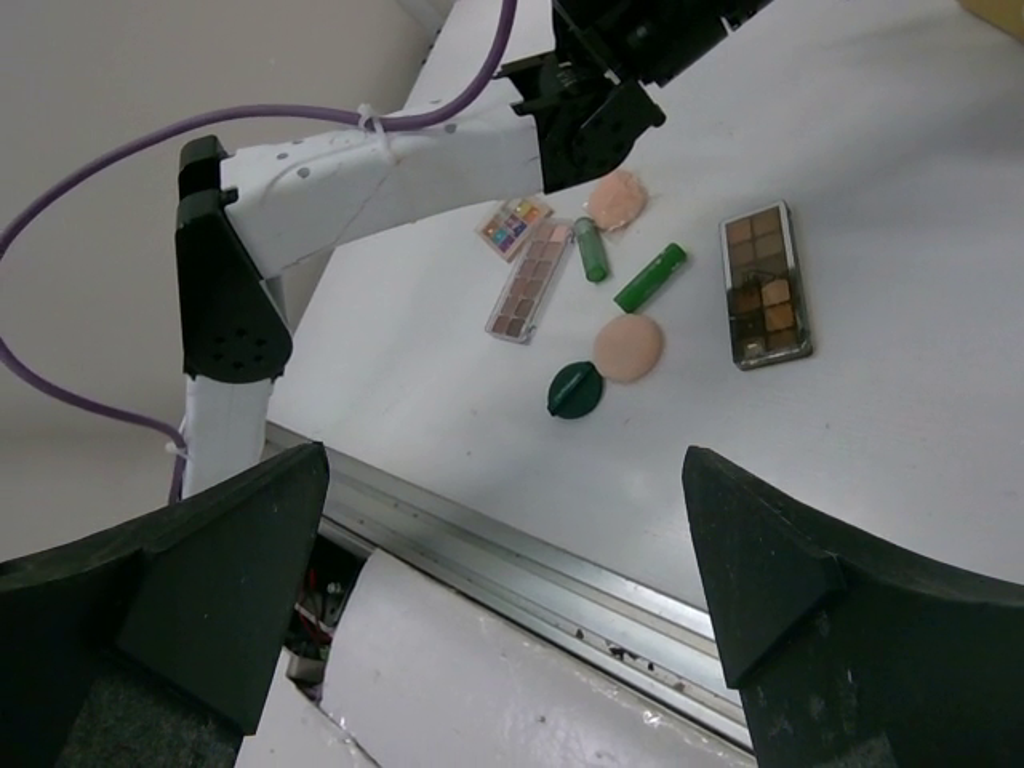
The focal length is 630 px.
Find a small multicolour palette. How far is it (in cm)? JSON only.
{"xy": [512, 226], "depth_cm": 66.1}
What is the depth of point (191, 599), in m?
0.091
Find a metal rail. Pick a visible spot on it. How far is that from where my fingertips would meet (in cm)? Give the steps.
Where the fingertips would meet: pixel (501, 460), depth: about 14.9 cm
Metal rail: pixel (528, 559), depth: about 50.3 cm
Ahead = object depth - fingertip depth = 50.3 - 14.9 = 35.4 cm
Right of the fingertips: about 0.8 cm
Down from the fingertips: about 12.5 cm
Distance = sqrt(ahead^2 + right^2 + down^2) = sqrt(35.4^2 + 0.8^2 + 12.5^2) = 37.6 cm
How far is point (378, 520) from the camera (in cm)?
62.7
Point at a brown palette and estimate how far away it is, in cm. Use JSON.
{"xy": [764, 285], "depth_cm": 45.8}
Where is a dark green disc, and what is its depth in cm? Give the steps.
Location: (573, 389)
Opposite edges: (576, 362), (576, 418)
Apparent size = 418 - 362 = 56 px
True size: about 4.8 cm
Distance from the camera = focal length * true size / apparent size = 630 * 4.8 / 56 = 54.0 cm
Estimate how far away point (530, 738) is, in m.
0.432
